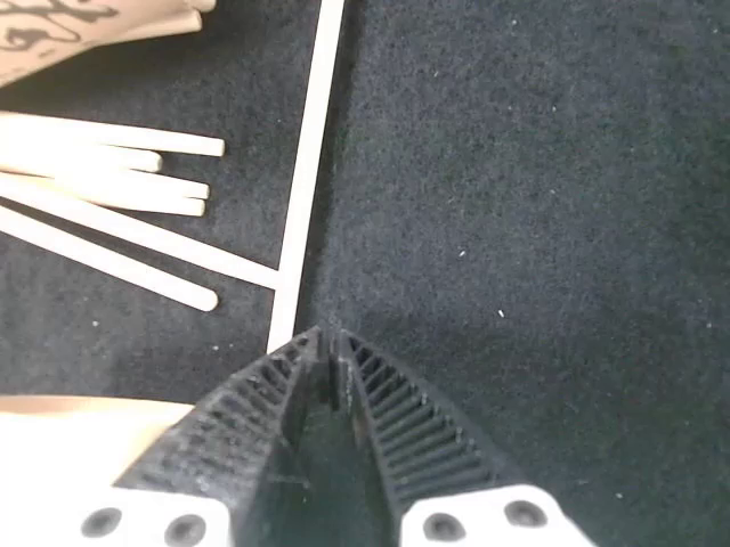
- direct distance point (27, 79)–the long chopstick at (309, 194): 86 mm
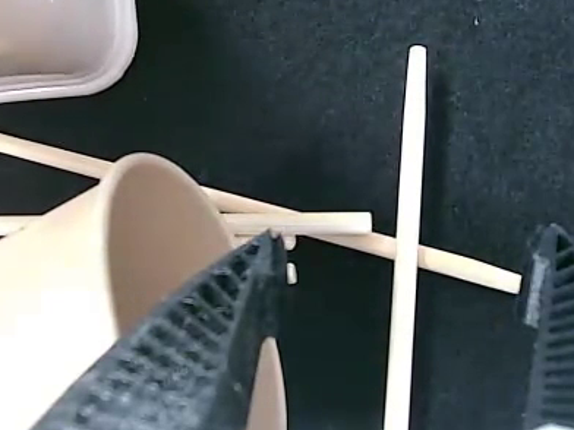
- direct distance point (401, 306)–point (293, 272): 31 mm
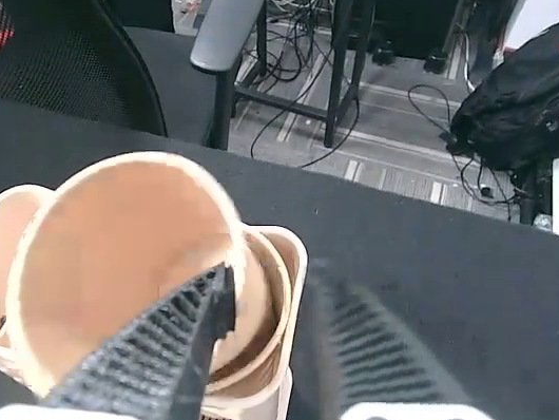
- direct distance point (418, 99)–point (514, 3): 360 mm
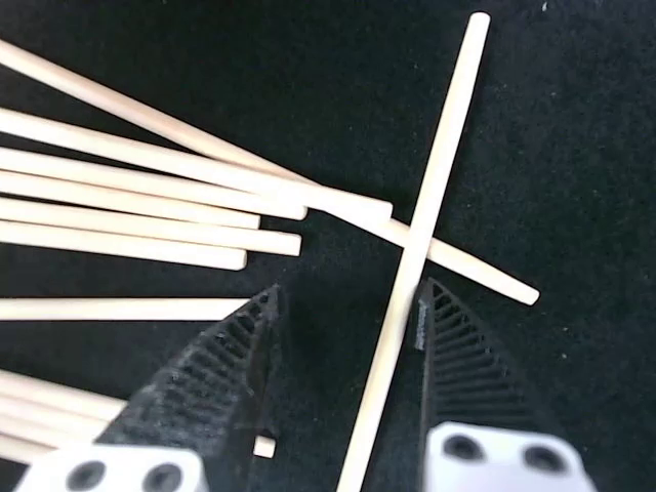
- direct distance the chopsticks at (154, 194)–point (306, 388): 67 mm
